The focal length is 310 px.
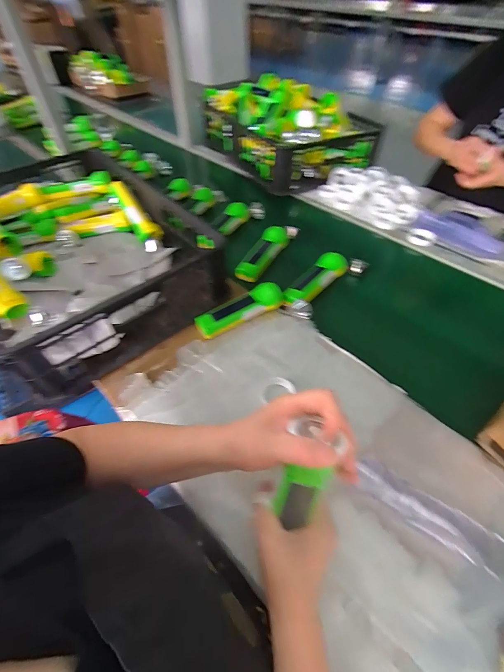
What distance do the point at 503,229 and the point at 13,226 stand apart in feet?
3.484

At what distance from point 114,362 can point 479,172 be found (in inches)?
34.48

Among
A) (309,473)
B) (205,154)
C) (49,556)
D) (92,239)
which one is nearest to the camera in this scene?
(49,556)

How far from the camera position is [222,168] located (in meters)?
0.938

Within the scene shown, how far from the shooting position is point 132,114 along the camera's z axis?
33.76 inches

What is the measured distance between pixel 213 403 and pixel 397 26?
261.6 cm

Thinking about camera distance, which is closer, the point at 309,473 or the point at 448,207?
the point at 309,473

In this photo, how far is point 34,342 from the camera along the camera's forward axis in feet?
1.256

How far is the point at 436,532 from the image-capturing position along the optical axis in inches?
14.81

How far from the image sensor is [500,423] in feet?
1.321

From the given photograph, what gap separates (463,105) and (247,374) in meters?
0.823

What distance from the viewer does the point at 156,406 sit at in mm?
472

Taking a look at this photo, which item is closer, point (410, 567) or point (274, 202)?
point (410, 567)

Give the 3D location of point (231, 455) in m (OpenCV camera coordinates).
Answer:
(-0.020, 0.115, 0.300)

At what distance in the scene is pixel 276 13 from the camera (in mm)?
1452

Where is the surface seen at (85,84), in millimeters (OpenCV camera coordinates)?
(-405, -612, 757)

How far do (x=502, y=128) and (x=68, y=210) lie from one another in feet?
3.111

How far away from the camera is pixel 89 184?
2.056ft

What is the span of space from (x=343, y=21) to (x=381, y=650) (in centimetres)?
255.8

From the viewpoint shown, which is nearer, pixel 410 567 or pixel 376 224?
pixel 410 567

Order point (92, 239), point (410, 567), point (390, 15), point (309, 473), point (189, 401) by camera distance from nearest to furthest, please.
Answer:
point (309, 473), point (410, 567), point (189, 401), point (92, 239), point (390, 15)

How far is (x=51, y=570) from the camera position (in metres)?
0.181

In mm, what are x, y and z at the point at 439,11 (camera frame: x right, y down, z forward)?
(1122, -1948, 1870)
